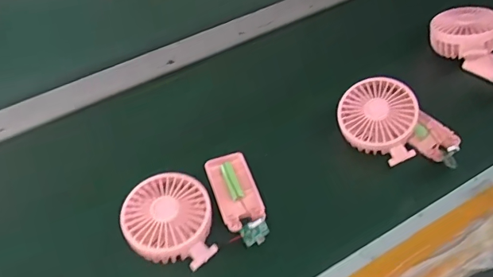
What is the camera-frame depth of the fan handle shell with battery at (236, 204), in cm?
49.4
